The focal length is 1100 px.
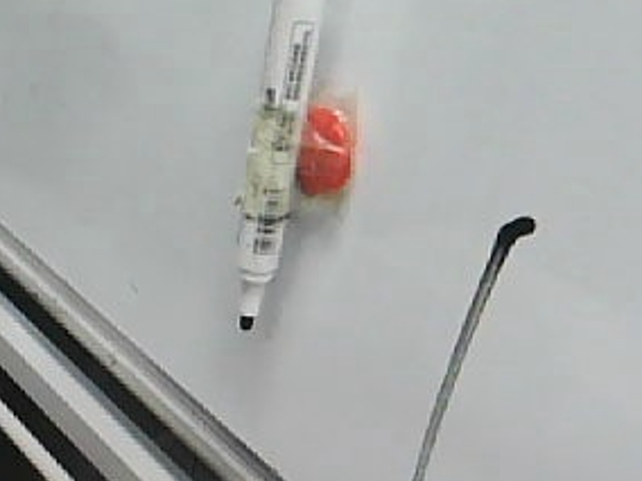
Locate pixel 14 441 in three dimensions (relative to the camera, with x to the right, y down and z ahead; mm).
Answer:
(-158, 103, 555)

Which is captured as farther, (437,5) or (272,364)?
(272,364)

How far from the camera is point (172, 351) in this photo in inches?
17.31

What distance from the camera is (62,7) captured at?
448mm

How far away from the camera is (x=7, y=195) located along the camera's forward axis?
0.511 m

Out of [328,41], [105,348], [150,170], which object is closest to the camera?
[328,41]

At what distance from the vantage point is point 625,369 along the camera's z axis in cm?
29.3

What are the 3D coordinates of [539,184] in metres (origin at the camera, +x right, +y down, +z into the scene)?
(0.057, -0.015, 0.301)

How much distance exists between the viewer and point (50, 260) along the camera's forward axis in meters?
0.496

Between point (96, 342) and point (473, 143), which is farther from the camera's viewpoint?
point (96, 342)

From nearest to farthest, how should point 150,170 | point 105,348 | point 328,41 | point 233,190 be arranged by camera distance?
point 328,41
point 233,190
point 150,170
point 105,348

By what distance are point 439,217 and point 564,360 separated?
55 millimetres

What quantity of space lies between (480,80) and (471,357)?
3.15 inches

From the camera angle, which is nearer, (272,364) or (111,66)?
(272,364)

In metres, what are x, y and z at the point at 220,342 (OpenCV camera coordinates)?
(-0.038, 0.038, 0.414)

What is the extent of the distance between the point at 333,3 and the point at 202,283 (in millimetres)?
123

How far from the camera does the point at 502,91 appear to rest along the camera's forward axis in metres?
0.304

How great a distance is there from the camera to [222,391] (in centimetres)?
41.9

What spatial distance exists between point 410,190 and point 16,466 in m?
0.350

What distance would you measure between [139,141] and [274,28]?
0.108 metres

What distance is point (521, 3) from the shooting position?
0.296 meters

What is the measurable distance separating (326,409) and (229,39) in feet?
0.428

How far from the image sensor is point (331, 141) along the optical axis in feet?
1.150
